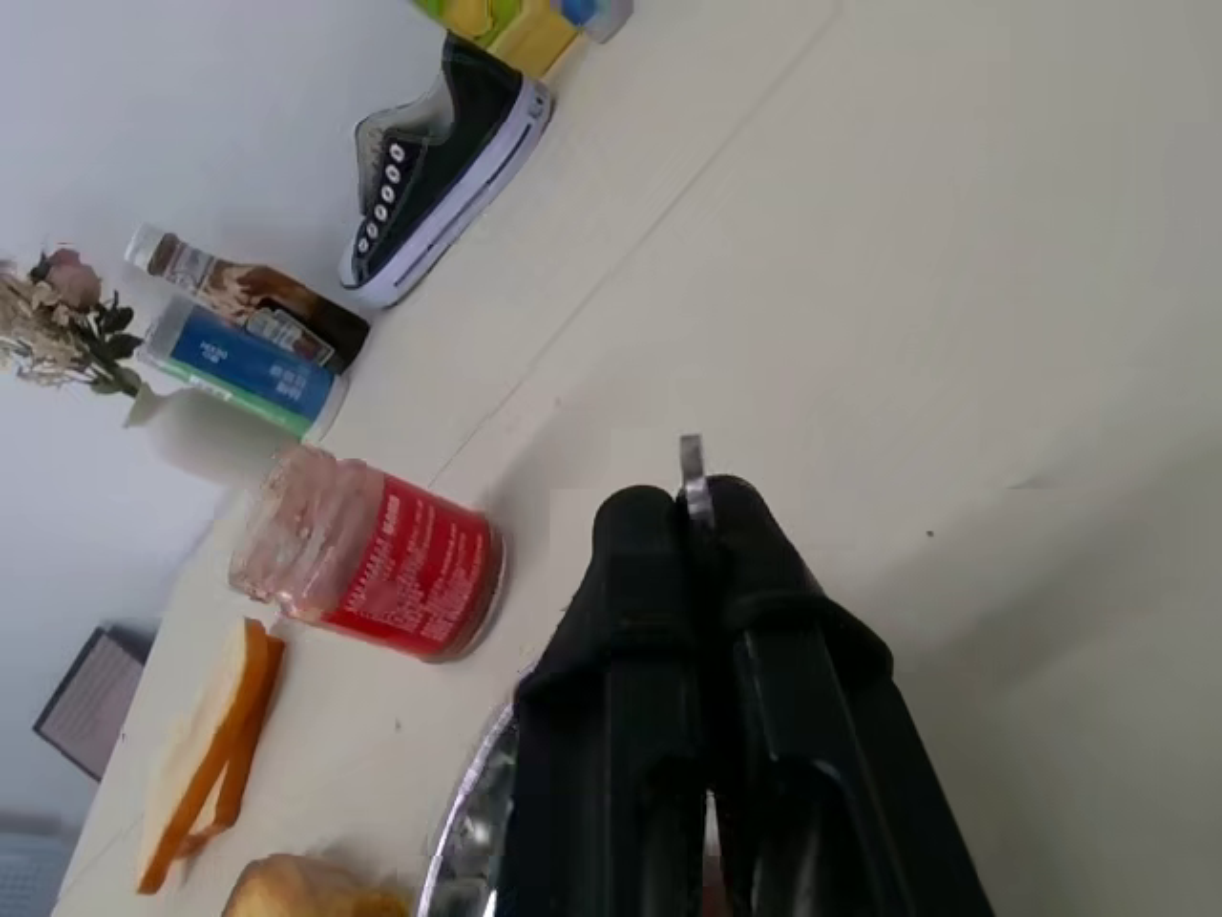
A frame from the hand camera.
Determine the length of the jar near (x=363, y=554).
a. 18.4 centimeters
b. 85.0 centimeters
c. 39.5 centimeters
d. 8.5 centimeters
d. 8.5 centimeters
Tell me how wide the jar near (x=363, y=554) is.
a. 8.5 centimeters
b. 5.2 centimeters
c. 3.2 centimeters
b. 5.2 centimeters
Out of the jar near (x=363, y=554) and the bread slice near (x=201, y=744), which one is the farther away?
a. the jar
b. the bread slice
b. the bread slice
